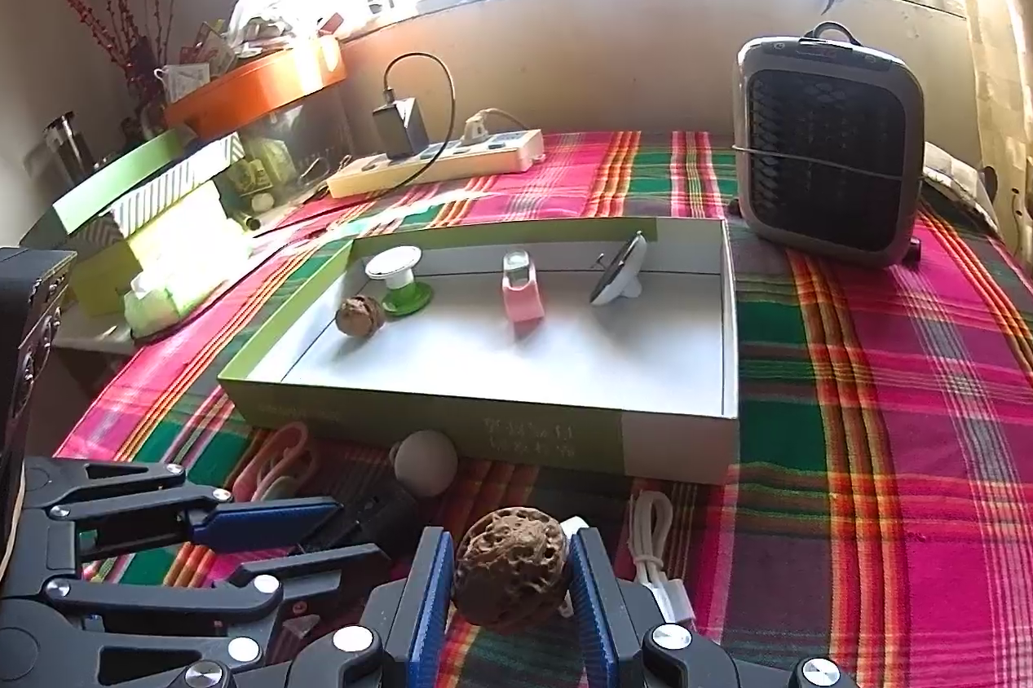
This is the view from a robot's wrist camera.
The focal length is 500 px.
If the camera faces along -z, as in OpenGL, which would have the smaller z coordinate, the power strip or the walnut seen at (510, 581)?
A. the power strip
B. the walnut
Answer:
A
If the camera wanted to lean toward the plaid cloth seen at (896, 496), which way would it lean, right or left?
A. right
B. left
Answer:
A
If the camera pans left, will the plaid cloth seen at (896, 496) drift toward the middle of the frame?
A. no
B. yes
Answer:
A
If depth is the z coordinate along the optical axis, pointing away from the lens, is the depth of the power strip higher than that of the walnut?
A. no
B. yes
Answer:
B
